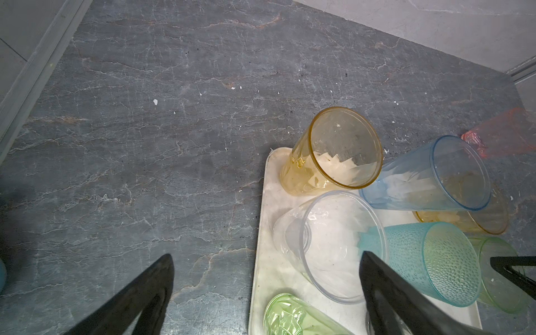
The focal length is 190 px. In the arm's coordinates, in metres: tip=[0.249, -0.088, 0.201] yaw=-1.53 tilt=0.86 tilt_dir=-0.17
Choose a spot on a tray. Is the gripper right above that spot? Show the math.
Tray: pixel (276, 278)
Where the gripper would land: (235, 247)
Offset right in the image ≈ 0.059 m
Offset up in the image ≈ -0.038 m
Image right, in the arm's axes = (cos(yaw), sin(yaw)) = (cos(-1.53), sin(-1.53)) = (0.041, -0.999)
Image up, in the arm's axes = (-sin(yaw), cos(yaw)) = (0.999, 0.041)
Move = offset right × image right + offset up × image up = 0.059 × (0.041, -0.999) + (-0.038) × (0.999, 0.041) = (-0.036, -0.060) m
Goal = tip + move = (0.249, -0.088) + (-0.036, -0.060) = (0.213, -0.148) m
Length of the move = √((-0.036)² + (-0.060)²) = 0.070 m
Lined up (within 0.02 m)? 0.070 ≥ 0.02, so no
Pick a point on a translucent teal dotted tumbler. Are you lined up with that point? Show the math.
Translucent teal dotted tumbler: pixel (432, 255)
Where the gripper would land: (235, 247)
Offset right in the image ≈ 0.204 m
Offset up in the image ≈ -0.005 m
Image right, in the arm's axes = (cos(yaw), sin(yaw)) = (cos(-1.53), sin(-1.53)) = (0.041, -0.999)
Image up, in the arm's axes = (-sin(yaw), cos(yaw)) = (0.999, 0.041)
Move = offset right × image right + offset up × image up = 0.204 × (0.041, -0.999) + (-0.005) × (0.999, 0.041) = (0.003, -0.204) m
Goal = tip + move = (0.249, -0.088) + (0.003, -0.204) = (0.252, -0.292) m
Length of the move = √(0.003² + (-0.204)²) = 0.204 m
Lined up (within 0.02 m)? 0.204 ≥ 0.02, so no
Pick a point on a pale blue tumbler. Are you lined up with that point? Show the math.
Pale blue tumbler: pixel (438, 178)
Where the gripper would land: (235, 247)
Offset right in the image ≈ 0.204 m
Offset up in the image ≈ 0.069 m
Image right, in the arm's axes = (cos(yaw), sin(yaw)) = (cos(-1.53), sin(-1.53)) = (0.041, -0.999)
Image up, in the arm's axes = (-sin(yaw), cos(yaw)) = (0.999, 0.041)
Move = offset right × image right + offset up × image up = 0.204 × (0.041, -0.999) + 0.069 × (0.999, 0.041) = (0.077, -0.201) m
Goal = tip + move = (0.249, -0.088) + (0.077, -0.201) = (0.326, -0.289) m
Length of the move = √(0.077² + (-0.201)²) = 0.215 m
Lined up (within 0.02 m)? 0.215 ≥ 0.02, so no
